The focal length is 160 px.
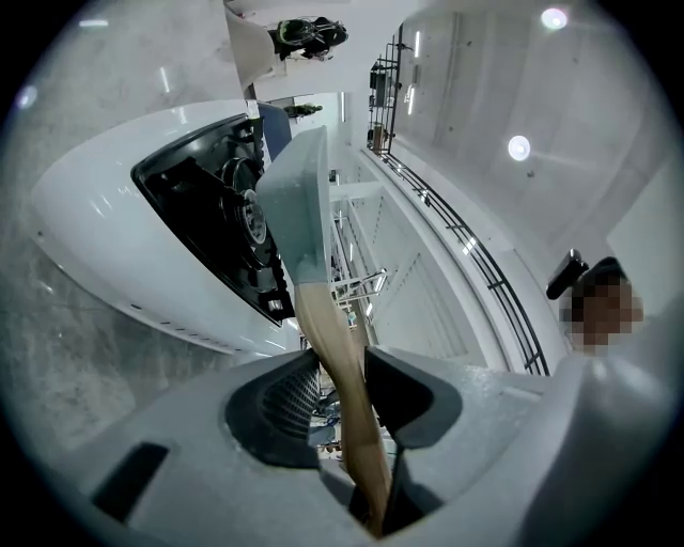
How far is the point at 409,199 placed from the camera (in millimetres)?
2748

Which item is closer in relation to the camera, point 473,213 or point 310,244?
point 310,244

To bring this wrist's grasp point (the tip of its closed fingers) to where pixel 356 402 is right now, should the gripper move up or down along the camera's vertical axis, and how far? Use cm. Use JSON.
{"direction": "down", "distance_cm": 3.5}

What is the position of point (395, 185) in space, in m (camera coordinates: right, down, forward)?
(1.129, -1.791, 3.089)

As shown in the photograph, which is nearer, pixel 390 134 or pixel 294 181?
pixel 294 181

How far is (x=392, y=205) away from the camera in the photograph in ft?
9.569

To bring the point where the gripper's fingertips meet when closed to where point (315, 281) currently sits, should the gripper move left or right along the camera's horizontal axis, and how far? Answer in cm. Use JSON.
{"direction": "left", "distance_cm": 2.5}

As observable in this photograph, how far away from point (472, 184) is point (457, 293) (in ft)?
10.419

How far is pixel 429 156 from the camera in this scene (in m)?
3.898

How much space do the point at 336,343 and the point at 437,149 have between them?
572.1 centimetres

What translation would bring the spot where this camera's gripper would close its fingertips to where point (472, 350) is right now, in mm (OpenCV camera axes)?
(1496, 886, 1334)

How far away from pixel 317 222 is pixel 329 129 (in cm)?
608.9

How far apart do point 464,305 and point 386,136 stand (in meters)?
5.413

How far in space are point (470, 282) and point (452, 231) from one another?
1.486 meters

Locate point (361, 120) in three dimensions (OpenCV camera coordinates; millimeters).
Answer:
(565, -4413, 3709)

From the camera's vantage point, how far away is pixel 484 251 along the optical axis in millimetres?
2290

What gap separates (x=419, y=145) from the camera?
13.435 ft

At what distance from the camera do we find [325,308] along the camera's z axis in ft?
0.322

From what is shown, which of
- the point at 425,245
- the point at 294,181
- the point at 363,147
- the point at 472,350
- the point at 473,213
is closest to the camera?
the point at 294,181

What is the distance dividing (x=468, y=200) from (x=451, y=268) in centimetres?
261.9

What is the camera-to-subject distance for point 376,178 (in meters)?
3.360

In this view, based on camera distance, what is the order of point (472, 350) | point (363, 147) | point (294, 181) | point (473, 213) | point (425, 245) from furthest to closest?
1. point (363, 147)
2. point (473, 213)
3. point (425, 245)
4. point (472, 350)
5. point (294, 181)

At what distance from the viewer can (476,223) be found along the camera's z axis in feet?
9.931

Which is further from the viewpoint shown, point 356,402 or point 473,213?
point 473,213

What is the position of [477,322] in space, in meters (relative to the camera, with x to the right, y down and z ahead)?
(1.556, 0.606, 1.497)

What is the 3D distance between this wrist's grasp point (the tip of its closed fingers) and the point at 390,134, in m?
6.240

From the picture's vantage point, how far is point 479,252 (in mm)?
2344
